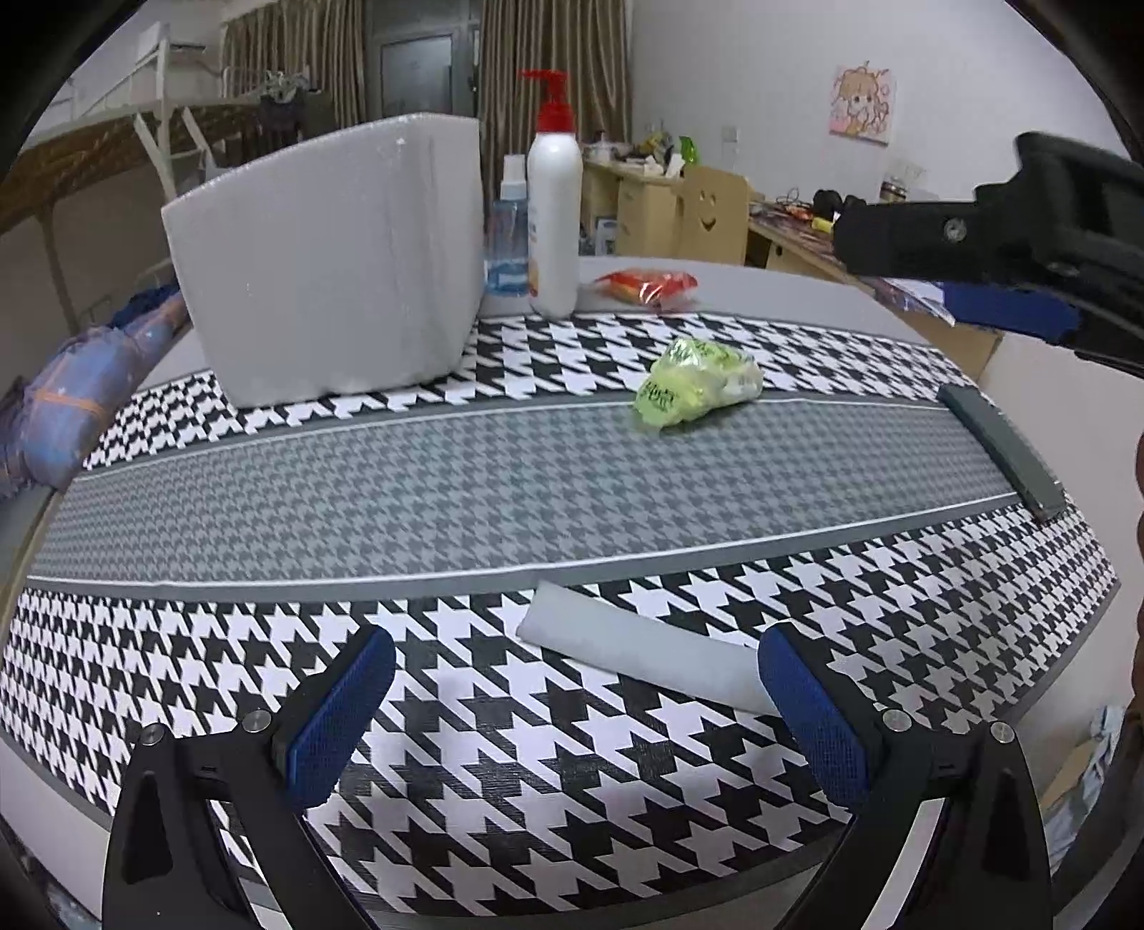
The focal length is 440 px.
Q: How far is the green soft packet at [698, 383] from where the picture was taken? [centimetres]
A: About 22 cm.
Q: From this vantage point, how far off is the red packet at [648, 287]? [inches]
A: About 13 in.
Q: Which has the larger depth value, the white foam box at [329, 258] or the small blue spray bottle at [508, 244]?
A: The small blue spray bottle.
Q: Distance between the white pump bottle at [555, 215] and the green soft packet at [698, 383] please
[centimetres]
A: About 16 cm.
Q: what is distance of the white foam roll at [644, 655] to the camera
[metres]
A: About 0.14 m.
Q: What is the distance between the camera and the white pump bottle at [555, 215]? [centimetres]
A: About 26 cm.
